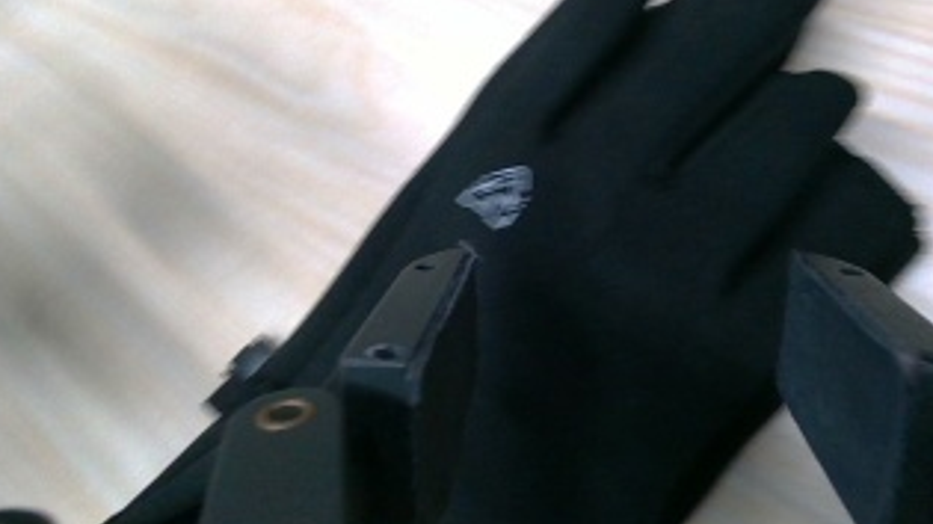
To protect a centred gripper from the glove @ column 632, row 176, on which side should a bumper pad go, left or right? right
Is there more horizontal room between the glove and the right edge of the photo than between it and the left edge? no
